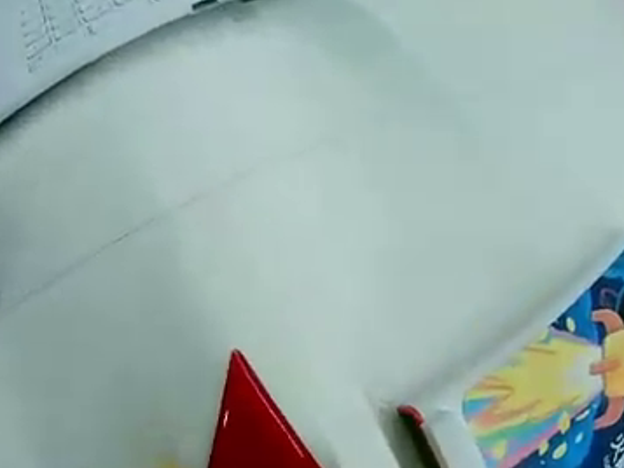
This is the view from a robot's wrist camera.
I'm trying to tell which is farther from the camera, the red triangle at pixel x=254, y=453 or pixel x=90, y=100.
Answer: Pixel x=90, y=100.
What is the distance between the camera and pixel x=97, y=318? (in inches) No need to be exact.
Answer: 5 inches.
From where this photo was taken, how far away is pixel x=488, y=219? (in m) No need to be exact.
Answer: 0.15 metres.
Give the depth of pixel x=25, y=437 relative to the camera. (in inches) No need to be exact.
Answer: 4 inches.
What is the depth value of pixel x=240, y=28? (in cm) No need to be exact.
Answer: 17 centimetres.
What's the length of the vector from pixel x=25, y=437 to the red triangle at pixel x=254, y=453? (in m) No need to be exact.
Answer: 0.09 metres.
